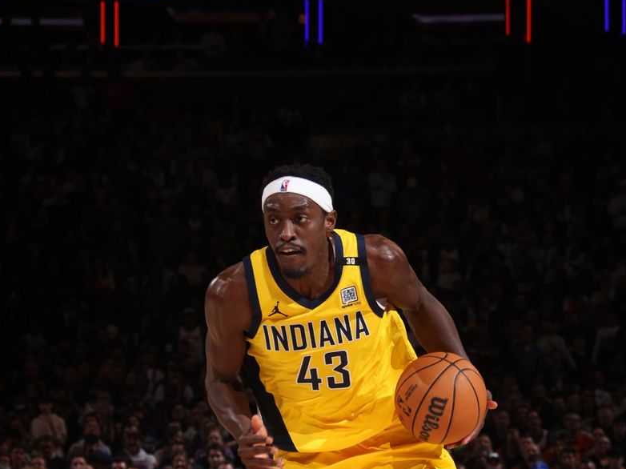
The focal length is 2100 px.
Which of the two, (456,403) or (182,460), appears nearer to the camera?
(456,403)

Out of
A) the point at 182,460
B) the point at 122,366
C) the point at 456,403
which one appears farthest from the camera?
the point at 122,366

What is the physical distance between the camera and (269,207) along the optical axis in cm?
870

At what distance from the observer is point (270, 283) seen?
880 centimetres

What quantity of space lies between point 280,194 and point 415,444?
4.06ft

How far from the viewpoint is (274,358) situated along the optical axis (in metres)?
8.85

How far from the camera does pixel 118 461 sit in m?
17.9

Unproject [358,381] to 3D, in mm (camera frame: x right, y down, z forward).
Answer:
(189, 613, 8750)

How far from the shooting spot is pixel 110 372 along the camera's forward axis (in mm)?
21344

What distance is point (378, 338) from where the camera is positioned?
8.88m

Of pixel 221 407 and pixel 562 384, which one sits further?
pixel 562 384

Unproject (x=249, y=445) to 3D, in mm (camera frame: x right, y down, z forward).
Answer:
(-241, 798, 7938)

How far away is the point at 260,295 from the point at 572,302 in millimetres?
13911

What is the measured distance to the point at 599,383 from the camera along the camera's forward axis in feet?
66.7

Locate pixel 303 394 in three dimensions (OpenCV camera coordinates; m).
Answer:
(-0.04, 0.67, 8.81)

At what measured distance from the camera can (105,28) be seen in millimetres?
26858

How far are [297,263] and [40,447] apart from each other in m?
10.9

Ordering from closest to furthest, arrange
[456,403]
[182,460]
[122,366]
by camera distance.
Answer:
[456,403], [182,460], [122,366]

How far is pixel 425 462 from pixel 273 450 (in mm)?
1157

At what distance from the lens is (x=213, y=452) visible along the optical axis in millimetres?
17829

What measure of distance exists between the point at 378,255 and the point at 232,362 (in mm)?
775

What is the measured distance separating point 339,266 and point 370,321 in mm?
267
